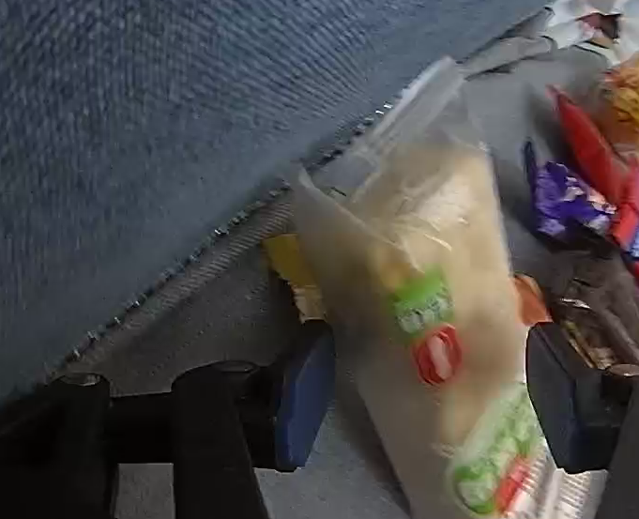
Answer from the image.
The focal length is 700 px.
From the viewpoint of this photo, the spot at (623, 347) is 25cm away.
Between the spot at (241, 325) and the spot at (252, 232), the distance is 3cm.
The spot at (53, 473) appears at a camera distance of 7cm.
In this photo, of the spot at (252, 232) and the spot at (253, 501), the one closer to the camera is the spot at (253, 501).
Judging by eye, the spot at (511, 142) is 31cm from the camera.
In this image, the depth of the spot at (242, 291) is roughly 19cm.
The direct distance between the spot at (511, 142) and the spot at (242, 291) works out to 17cm.
The spot at (241, 325) sits 19cm from the camera.
